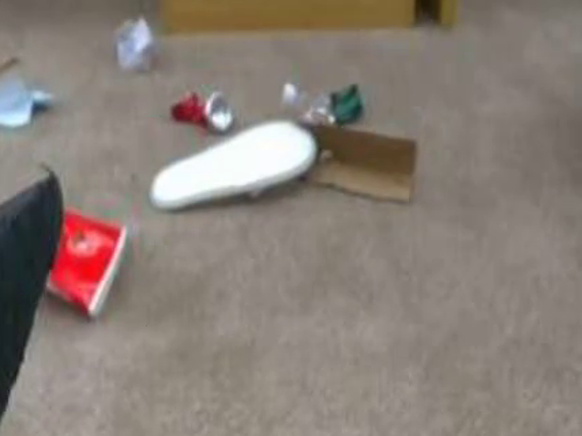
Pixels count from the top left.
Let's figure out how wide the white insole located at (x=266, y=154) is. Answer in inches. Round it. ~3 in
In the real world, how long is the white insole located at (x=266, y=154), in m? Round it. ~0.26 m
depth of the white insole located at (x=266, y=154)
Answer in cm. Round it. ~100 cm
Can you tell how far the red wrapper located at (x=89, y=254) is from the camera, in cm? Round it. ~84 cm
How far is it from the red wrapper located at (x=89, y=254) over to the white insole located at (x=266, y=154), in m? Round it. ~0.29 m
